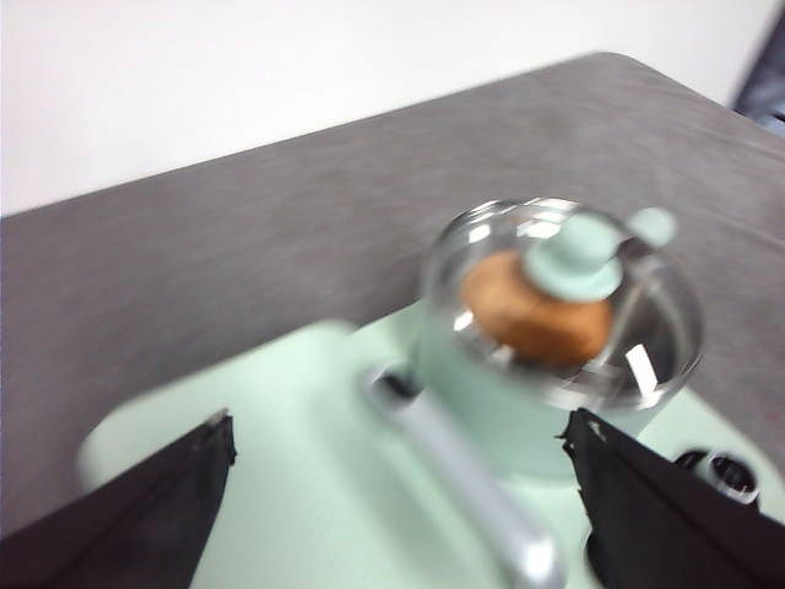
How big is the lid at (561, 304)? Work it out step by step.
Real size ≈ 16.2 cm
Opposite edges: (426, 304), (698, 304)
Apparent size = 698 - 426 = 272 px
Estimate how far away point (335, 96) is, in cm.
65.1
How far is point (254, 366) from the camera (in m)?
0.331
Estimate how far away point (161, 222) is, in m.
0.531
